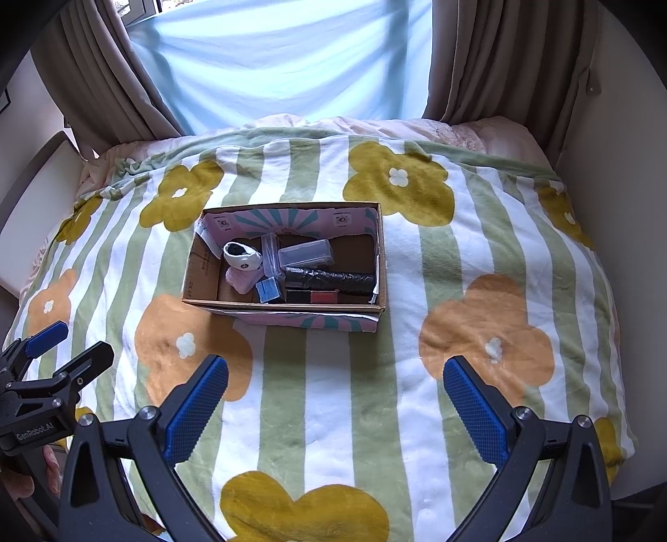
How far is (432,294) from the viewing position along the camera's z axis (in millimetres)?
429

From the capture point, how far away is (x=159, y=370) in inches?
15.31

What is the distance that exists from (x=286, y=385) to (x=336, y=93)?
3.250ft

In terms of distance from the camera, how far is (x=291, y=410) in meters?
0.36

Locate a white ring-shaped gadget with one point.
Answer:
(243, 255)

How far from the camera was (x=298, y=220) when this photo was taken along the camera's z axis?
428 millimetres

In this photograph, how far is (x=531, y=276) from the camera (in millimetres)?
381

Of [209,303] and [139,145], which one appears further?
[139,145]

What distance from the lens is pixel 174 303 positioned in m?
0.45

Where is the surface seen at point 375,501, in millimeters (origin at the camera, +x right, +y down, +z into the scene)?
(59, 305, 261)

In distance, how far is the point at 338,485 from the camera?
28.5 centimetres

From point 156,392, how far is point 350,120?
2.754 feet

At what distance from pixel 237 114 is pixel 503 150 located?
1003mm

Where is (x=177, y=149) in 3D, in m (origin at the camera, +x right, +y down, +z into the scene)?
(-0.536, -0.464, 0.665)

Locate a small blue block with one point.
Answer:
(267,290)

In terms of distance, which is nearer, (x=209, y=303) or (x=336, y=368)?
(x=209, y=303)

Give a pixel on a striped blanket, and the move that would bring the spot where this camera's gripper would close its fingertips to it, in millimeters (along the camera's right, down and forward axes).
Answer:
(480, 234), offset (283, -135, 303)

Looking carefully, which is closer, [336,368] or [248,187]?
[336,368]

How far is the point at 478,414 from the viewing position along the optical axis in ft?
0.25

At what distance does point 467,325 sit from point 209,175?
27.90 inches

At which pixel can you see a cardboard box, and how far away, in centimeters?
[200,267], 41.2 centimeters

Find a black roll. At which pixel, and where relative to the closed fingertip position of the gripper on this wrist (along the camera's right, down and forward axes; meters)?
(329, 280), offset (-0.007, -0.043, 0.287)

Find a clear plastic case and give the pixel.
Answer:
[307, 252]
